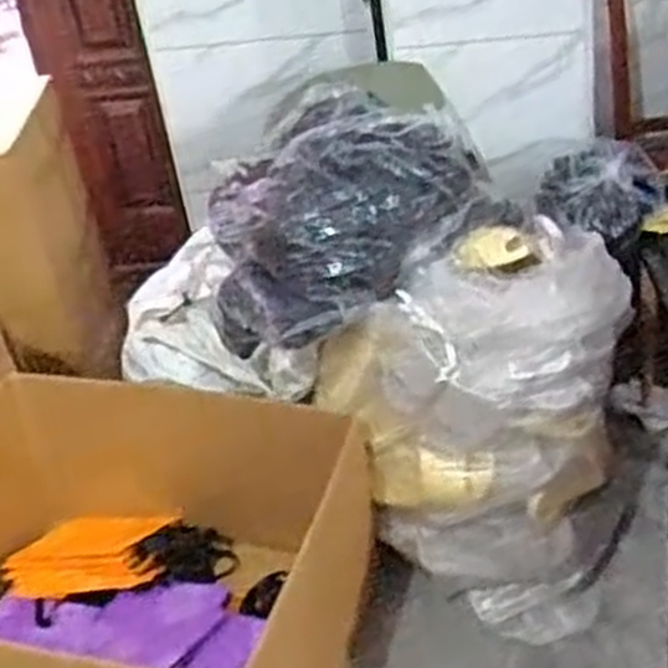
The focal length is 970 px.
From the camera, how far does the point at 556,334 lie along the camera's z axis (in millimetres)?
1472

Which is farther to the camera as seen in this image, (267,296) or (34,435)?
(34,435)

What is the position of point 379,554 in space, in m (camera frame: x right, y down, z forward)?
(0.077, 0.359, 1.622)

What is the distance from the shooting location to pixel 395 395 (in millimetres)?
1553

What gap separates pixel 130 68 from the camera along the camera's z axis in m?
2.271

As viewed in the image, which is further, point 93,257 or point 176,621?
point 93,257

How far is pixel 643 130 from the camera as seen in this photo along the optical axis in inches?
77.13

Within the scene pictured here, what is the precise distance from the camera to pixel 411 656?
1.551 m

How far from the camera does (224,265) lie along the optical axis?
181.4 cm

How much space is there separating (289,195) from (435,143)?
0.845ft

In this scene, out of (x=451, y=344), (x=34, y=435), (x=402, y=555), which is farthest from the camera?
(x=34, y=435)

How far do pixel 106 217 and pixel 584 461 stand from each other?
1398mm

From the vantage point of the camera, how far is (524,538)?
153.4 centimetres

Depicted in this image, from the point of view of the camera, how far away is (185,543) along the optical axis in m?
1.701

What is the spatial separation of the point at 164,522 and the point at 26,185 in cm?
75.3

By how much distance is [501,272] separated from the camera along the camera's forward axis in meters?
1.495

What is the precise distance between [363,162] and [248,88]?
0.664 m

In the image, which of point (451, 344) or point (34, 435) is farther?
point (34, 435)

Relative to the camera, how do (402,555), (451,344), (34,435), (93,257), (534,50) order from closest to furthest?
(451,344) < (402,555) < (534,50) < (34,435) < (93,257)

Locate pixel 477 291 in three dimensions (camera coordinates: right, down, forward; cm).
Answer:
(21.7, -6.5, 145.0)

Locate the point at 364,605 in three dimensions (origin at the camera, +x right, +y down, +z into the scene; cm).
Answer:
(5.1, 43.3, 159.5)

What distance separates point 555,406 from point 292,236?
497 mm

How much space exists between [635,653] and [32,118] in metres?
1.489
